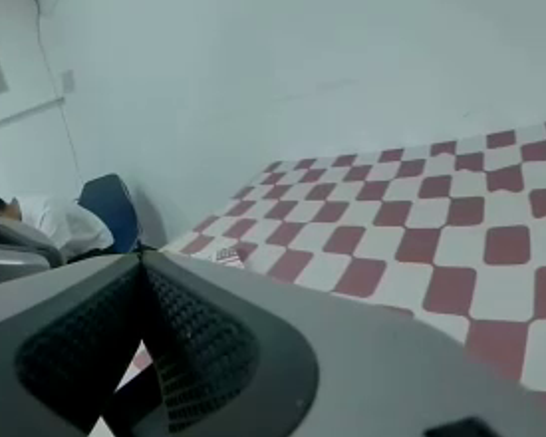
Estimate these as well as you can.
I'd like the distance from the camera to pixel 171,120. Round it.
1.3 m.
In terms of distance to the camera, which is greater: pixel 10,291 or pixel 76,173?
Pixel 76,173.
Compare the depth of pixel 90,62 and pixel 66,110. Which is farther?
Pixel 66,110.
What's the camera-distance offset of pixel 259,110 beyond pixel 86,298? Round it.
1.0 m.
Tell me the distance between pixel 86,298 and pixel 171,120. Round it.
1.4 m.
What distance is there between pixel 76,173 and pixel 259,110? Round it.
1.8 m.
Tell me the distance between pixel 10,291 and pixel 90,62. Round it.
2.0 m.
